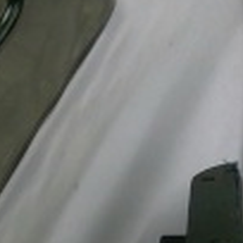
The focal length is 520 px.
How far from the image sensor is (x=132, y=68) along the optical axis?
13.6 centimetres

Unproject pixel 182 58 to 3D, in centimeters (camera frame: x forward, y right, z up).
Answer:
(13.5, 1.6, 1.6)

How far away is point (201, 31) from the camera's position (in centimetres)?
13.9

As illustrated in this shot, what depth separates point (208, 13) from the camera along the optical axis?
142 millimetres

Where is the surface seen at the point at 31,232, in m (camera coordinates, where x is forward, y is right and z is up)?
(0.117, -0.019, -0.024)

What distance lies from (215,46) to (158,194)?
0.044 meters

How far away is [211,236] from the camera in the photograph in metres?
0.074

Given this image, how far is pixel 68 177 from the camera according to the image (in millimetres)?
123

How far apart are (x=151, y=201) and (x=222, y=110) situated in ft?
0.095

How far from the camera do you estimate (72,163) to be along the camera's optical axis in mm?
125

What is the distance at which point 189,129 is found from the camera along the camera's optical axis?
12.5cm

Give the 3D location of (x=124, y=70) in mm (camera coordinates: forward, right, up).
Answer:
(136, 2, 13)

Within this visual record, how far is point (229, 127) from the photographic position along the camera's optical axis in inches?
4.82

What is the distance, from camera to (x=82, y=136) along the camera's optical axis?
12.8 cm

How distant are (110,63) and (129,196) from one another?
3.8 cm

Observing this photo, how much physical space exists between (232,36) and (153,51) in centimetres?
2.1

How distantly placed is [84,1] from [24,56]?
24 millimetres
